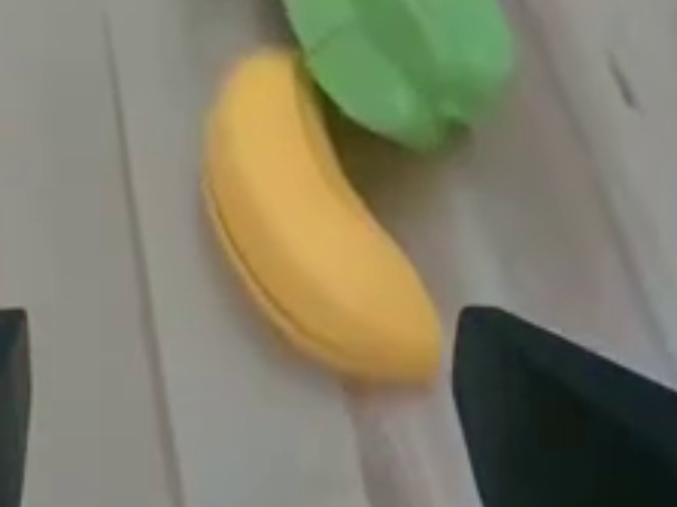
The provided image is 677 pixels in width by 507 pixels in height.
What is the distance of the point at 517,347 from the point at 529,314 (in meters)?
0.168

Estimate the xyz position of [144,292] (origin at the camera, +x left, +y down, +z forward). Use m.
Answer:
(0.052, 0.011, 0.260)

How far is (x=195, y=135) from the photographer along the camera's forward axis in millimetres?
278

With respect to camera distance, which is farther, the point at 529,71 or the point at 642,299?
the point at 529,71

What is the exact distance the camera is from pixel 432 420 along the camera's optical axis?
9.91 inches

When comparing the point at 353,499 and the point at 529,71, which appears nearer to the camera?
the point at 353,499

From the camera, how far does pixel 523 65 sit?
0.947ft

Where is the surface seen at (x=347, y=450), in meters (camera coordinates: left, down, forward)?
(-0.001, 0.047, 0.248)

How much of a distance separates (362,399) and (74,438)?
0.073 m

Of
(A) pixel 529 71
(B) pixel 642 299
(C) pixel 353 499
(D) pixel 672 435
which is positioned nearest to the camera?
(D) pixel 672 435

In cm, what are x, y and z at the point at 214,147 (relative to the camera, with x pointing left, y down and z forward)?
(3.2, -2.7, 25.1)

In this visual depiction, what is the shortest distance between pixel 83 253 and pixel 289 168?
0.065m

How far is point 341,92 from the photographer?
0.250 metres

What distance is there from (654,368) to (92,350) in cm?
13.9

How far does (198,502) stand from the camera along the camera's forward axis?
0.242 meters

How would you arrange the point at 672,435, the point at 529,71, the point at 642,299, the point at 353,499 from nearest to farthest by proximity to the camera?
the point at 672,435 < the point at 353,499 < the point at 642,299 < the point at 529,71

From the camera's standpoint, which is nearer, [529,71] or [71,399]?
[71,399]

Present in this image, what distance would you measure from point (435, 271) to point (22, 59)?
13.6 cm

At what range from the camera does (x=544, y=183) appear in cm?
27.5

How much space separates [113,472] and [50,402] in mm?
25

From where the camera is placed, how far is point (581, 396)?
8.8cm

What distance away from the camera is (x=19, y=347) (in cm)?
9.3

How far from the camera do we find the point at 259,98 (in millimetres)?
250
